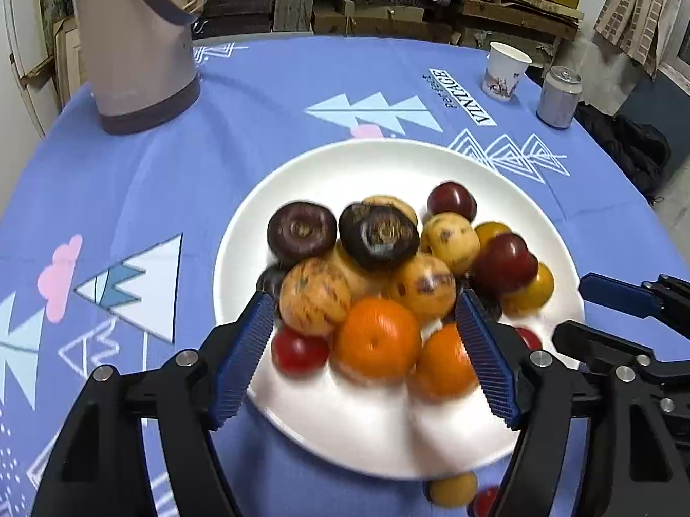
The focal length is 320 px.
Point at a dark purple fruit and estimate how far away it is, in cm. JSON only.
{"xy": [379, 234], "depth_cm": 17.5}
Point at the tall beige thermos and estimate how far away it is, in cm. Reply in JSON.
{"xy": [133, 2], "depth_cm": 20.4}
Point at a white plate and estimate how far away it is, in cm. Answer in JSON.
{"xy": [364, 167], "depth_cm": 27.4}
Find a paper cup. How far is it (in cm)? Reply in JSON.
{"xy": [506, 77], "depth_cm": 43.5}
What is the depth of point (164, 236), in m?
0.223
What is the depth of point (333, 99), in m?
0.388
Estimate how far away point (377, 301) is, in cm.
15.9
